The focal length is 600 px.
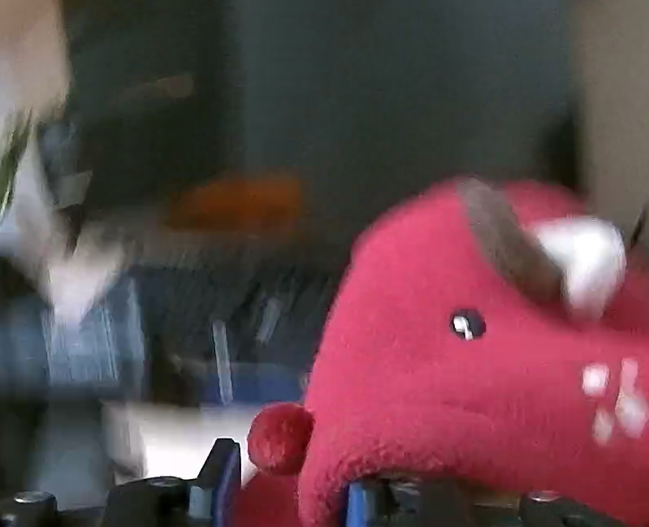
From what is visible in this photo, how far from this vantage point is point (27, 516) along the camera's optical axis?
74 mm

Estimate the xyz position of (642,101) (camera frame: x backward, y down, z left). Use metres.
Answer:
(-0.442, -0.139, -0.263)

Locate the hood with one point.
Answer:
(518, 365)

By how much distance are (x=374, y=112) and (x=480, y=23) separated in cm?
10.3

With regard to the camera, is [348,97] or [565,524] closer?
[565,524]

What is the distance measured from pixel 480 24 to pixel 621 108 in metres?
0.22

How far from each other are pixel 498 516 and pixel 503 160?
0.28 metres

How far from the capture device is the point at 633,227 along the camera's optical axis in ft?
1.62

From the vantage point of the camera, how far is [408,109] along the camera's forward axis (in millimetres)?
369

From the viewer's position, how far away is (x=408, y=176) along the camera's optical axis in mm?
386

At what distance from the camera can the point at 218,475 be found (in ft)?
0.33

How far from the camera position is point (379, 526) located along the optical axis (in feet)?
0.28

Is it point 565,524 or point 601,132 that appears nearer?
point 565,524

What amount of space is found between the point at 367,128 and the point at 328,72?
0.172 ft

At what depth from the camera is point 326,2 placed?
0.39 metres

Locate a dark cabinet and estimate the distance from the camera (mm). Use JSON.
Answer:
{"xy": [315, 48], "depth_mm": 414}

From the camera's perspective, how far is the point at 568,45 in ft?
0.92

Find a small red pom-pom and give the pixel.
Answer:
[279, 442]

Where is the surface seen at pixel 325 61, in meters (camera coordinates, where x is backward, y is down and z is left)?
(-0.411, -0.143, -0.001)
